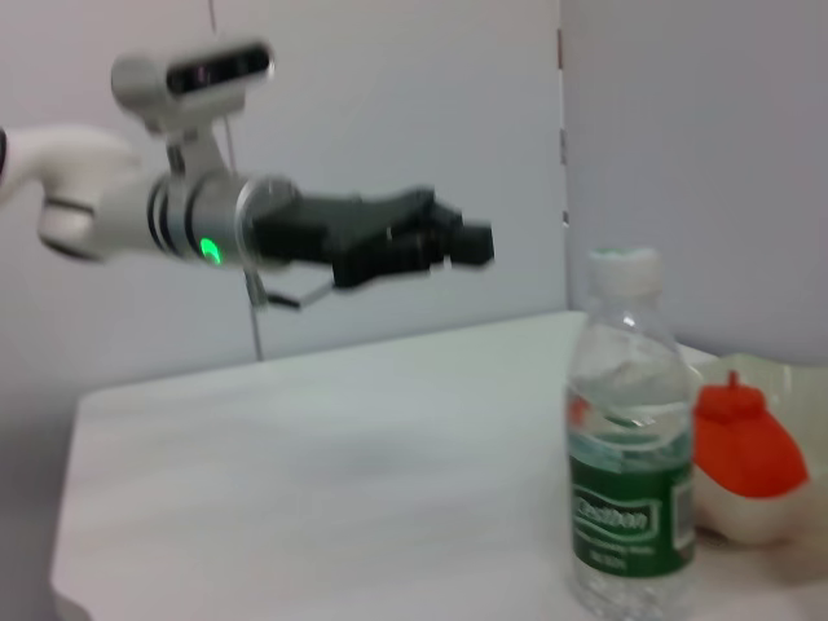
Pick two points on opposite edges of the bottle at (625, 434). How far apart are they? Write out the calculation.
True size ≈ 5.6 cm
Edge pixels: (566, 434), (692, 435)
Apparent size = √((692 - 566)² + (435 - 434)²) = 126 px
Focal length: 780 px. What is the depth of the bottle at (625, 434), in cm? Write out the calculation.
Distance = focal length · true size / apparent size = 780 · 5.6 / 126 = 34.7 cm
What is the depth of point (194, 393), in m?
0.776
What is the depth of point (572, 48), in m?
0.912
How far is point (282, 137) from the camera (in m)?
0.839
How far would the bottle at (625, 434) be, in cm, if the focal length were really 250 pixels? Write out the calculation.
Distance = focal length · true size / apparent size = 250 · 5.6 / 126 = 11.1 cm
